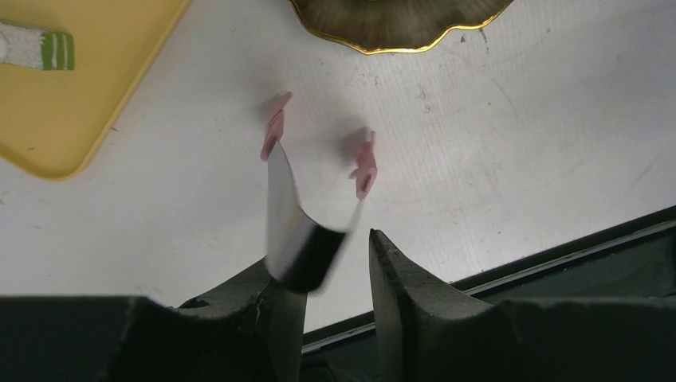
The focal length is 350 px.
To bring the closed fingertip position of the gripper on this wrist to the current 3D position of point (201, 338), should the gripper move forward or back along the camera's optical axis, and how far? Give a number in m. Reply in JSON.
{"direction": "back", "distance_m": 0.104}

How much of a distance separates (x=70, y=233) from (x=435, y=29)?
0.371m

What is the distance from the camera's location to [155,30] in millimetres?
267

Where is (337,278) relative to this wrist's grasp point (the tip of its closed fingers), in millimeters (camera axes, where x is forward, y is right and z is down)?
(214, -4, 70)

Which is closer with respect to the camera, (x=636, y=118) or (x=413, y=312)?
(x=413, y=312)

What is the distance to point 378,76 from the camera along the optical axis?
29.0 cm

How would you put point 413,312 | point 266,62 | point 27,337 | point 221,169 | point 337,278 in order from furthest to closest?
point 337,278
point 221,169
point 266,62
point 413,312
point 27,337

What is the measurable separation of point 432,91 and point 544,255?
0.723 feet

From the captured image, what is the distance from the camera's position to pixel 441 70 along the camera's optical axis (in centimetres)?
29.1

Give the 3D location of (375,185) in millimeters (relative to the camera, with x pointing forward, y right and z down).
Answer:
(326, 31, -8)

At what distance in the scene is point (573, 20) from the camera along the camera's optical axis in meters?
0.283

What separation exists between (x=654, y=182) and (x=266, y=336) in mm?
432

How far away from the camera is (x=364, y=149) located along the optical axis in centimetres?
31.1

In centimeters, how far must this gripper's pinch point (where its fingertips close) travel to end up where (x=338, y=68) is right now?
18.4

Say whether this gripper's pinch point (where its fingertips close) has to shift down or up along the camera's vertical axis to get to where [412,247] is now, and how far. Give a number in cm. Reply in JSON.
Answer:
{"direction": "down", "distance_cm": 3.5}

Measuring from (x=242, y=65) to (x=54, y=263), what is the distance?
10.80 inches

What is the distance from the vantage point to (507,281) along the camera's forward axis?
14.97 inches

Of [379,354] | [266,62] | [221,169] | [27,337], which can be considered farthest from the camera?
[379,354]

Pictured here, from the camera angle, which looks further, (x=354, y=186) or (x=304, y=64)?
(x=354, y=186)

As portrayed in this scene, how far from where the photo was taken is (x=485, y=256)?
364 mm

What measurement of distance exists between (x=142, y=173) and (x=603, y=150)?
0.432 meters

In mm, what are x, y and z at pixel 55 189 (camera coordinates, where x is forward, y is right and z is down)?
(311, -262, -4)

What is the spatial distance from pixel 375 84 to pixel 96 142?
0.241 metres

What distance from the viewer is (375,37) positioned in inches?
9.76

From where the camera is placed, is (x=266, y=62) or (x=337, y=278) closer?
(x=266, y=62)

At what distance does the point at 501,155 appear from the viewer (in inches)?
12.71

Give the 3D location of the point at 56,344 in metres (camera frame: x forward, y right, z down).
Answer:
(0.031, -0.026, 0.014)
